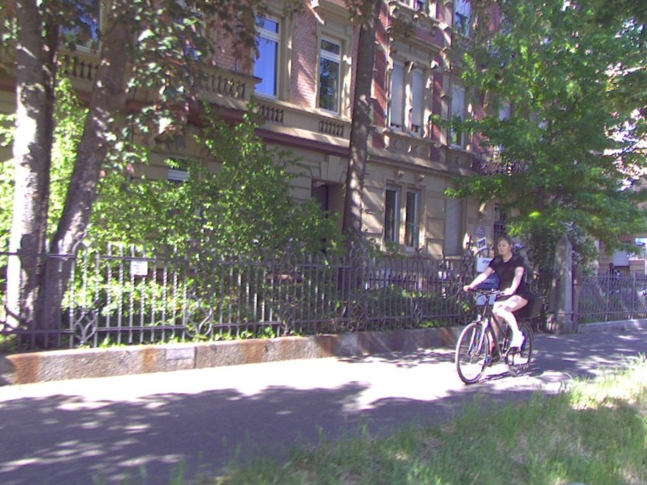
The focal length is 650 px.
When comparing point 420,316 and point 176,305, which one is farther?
point 420,316

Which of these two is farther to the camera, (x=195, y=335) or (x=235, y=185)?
(x=235, y=185)

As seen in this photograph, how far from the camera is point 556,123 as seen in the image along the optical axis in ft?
59.5

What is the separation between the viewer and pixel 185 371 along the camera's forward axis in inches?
280

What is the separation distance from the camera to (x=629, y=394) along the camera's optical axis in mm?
7510

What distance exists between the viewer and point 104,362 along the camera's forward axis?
655 centimetres

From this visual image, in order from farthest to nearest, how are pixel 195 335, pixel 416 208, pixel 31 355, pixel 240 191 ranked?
pixel 416 208
pixel 240 191
pixel 195 335
pixel 31 355

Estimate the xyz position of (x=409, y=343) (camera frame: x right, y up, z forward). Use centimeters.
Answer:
(133, -155, 1050)

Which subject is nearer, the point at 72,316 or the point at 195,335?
the point at 72,316

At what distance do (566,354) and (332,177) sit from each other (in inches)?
343

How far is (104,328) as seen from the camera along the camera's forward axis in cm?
684

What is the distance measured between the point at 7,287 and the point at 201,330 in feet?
7.83

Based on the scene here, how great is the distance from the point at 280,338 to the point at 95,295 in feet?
7.90

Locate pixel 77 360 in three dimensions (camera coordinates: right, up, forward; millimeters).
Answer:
(-2495, -1155, 6341)

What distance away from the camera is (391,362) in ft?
28.8

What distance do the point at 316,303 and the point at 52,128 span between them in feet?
14.9

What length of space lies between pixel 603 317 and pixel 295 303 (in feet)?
30.1

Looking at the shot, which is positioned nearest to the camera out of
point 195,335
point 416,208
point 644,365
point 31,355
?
point 31,355

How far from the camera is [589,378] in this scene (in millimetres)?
7949

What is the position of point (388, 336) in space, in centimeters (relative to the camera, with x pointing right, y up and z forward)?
(96, -138, 1009)

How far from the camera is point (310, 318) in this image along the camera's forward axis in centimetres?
897

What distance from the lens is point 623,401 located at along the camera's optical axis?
711 centimetres

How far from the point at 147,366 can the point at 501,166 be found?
1853cm
